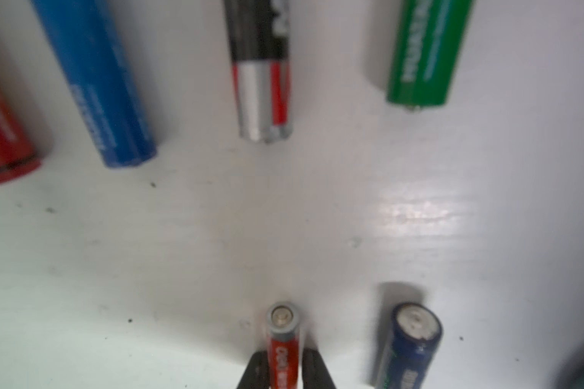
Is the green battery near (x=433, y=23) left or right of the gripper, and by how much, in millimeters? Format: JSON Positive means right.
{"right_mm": 21}
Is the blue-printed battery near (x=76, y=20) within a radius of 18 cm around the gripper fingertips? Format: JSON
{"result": true}
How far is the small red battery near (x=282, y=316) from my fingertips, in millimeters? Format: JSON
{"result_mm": 28}
